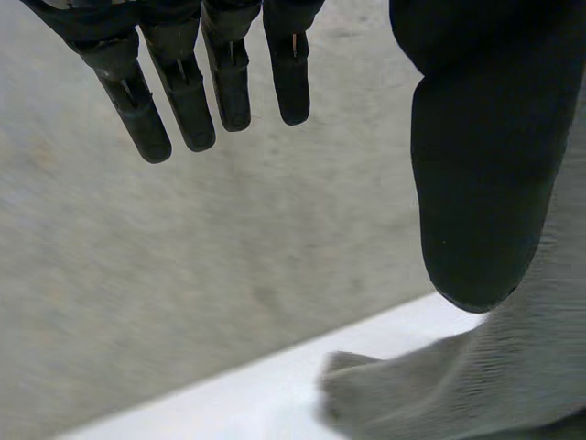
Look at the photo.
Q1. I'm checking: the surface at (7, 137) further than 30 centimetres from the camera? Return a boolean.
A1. True

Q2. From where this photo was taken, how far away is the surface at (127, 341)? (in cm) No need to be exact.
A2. Approximately 55 centimetres.

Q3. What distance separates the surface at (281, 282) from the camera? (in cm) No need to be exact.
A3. Approximately 65 centimetres.

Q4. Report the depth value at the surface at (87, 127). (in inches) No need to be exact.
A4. Approximately 22 inches.

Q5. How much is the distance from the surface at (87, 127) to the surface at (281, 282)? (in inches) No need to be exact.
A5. Approximately 16 inches.

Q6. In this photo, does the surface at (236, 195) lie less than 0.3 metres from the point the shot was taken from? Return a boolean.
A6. False

